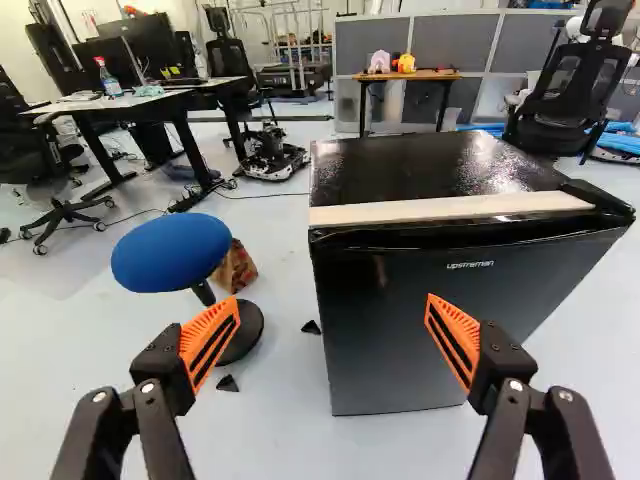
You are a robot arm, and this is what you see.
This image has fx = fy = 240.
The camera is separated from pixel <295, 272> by 133.9 centimeters.
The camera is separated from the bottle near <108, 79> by 139.8 centimeters.
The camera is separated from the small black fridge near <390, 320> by 43.7 centimeters.
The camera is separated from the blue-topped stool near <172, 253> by 62.0 centimeters.
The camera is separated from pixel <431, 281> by 37.1 centimeters.
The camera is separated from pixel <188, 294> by 124.6 centimeters.
